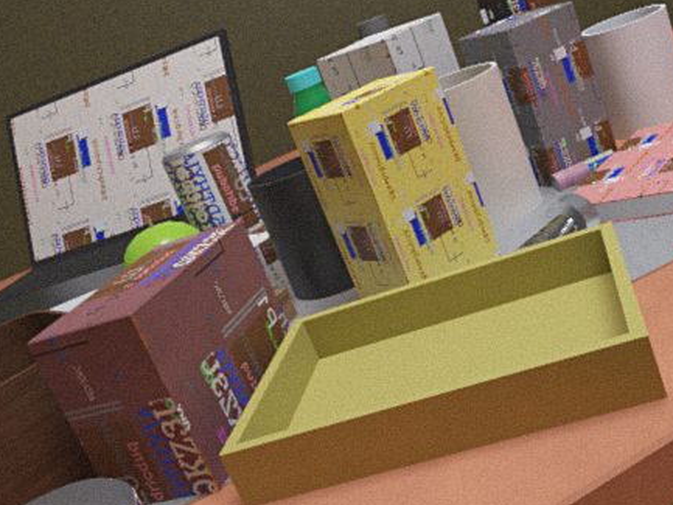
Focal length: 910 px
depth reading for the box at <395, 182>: 54.9 centimetres.
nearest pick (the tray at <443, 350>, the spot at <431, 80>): The tray at <443, 350>.
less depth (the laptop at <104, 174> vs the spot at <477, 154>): The spot at <477, 154>.
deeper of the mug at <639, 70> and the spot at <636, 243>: The mug at <639, 70>.
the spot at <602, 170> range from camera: 63.2 centimetres.
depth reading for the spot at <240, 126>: 112.7 centimetres.
